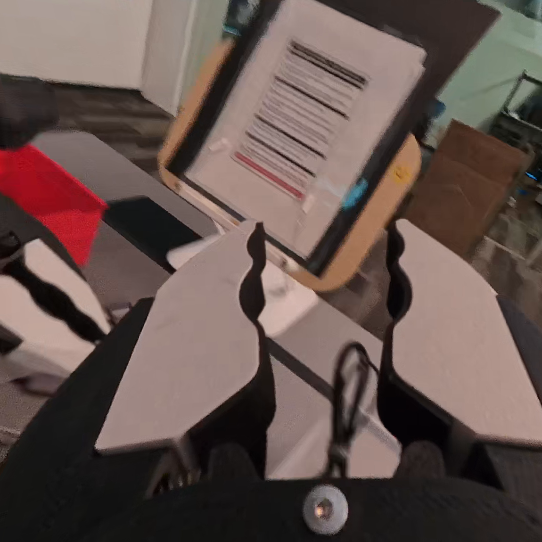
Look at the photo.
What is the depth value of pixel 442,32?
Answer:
Roughly 17.3 inches from the viewpoint.
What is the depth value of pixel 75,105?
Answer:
Roughly 115.1 inches from the viewpoint.
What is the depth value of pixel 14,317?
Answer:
Roughly 9.1 inches from the viewpoint.
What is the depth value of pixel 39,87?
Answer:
Roughly 7.8 inches from the viewpoint.
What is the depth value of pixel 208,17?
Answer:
Roughly 128.8 inches from the viewpoint.
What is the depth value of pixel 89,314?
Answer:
Roughly 10.5 inches from the viewpoint.
